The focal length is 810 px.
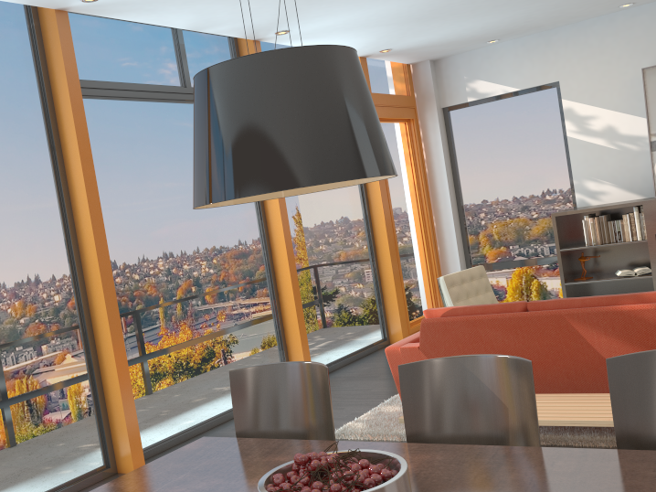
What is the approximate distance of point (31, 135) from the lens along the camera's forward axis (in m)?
5.22

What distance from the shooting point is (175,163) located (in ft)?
21.0

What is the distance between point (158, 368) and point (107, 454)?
782 mm

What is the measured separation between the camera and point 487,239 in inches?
390

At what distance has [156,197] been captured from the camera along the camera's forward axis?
6162 millimetres

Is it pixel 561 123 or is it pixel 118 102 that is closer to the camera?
pixel 118 102

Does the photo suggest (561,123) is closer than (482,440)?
No

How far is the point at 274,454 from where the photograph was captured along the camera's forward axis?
2.88 m

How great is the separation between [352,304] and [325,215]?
99 centimetres

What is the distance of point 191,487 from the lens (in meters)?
2.63

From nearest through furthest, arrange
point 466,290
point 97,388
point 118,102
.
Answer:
point 97,388, point 118,102, point 466,290

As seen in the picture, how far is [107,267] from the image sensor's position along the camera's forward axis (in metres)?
5.40

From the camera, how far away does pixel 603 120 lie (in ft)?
29.6

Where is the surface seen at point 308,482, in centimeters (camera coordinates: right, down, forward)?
(-6, 66, 226)

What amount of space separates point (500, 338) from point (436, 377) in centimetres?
200

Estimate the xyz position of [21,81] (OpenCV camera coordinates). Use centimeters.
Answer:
(-200, -107, 520)

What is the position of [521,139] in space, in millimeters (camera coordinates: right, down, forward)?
(2224, -1227, 9567)

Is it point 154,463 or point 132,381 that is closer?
point 154,463

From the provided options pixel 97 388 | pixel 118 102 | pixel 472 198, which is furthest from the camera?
pixel 472 198

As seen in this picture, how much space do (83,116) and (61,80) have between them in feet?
0.88

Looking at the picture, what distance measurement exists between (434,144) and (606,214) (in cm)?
219

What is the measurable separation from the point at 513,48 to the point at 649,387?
749cm

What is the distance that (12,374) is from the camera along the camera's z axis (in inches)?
192
